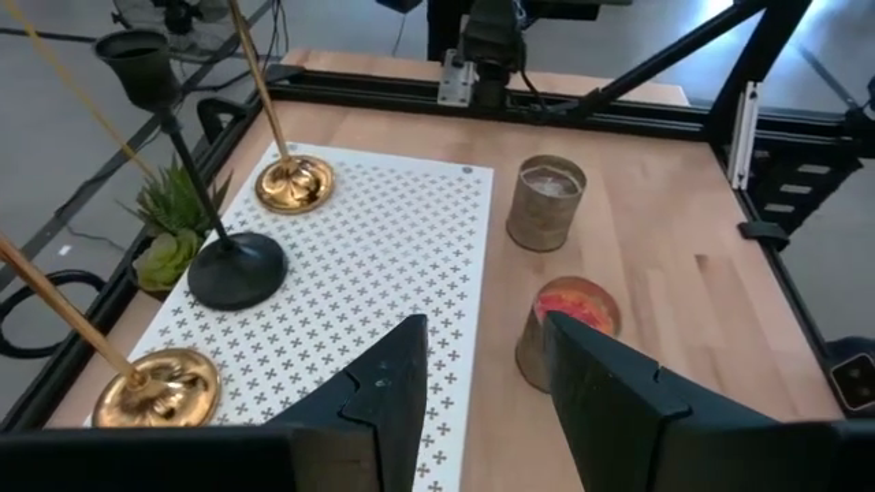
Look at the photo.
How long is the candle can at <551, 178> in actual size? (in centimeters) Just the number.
11.2
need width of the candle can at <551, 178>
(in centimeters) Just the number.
7.0
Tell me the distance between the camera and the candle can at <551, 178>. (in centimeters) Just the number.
50.8
